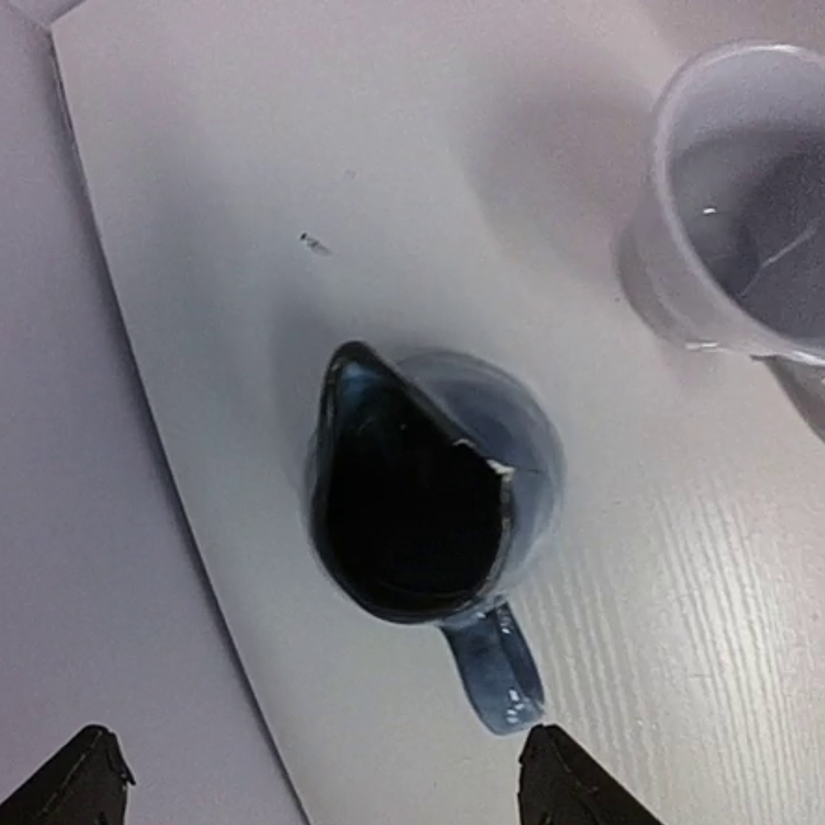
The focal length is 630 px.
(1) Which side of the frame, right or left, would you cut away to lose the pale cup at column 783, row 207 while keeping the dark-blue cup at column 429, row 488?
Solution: right
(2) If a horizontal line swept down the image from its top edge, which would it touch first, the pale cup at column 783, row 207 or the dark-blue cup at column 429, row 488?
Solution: the pale cup
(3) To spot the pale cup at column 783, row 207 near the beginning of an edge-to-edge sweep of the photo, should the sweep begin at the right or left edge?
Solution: right
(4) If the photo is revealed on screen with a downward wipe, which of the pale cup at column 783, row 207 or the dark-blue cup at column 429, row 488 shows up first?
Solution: the pale cup
